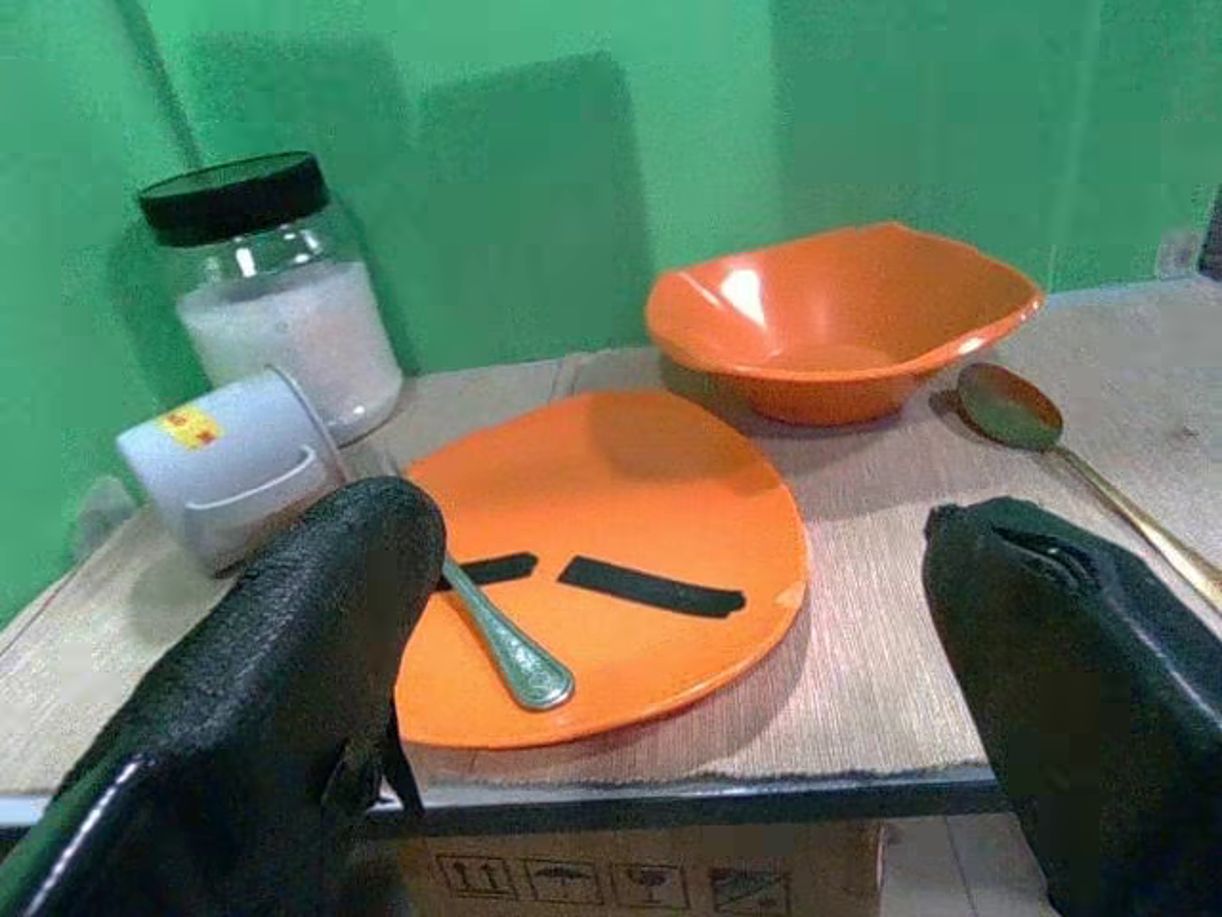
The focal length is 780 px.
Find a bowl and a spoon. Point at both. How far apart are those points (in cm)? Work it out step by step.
Bowl: pixel (825, 325), depth ≈ 45.7 cm
Spoon: pixel (1007, 409), depth ≈ 37.1 cm
Difference in the image plane ≈ 8.6 cm
Depth difference = 45.7 - 37.1 = 8.6 cm
Distance = √(difference in the image plane² + depth difference²) = √(8.6² + 8.6²) = 12.2 cm
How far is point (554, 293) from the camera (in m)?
0.494
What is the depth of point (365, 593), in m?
0.077
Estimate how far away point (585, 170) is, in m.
0.459
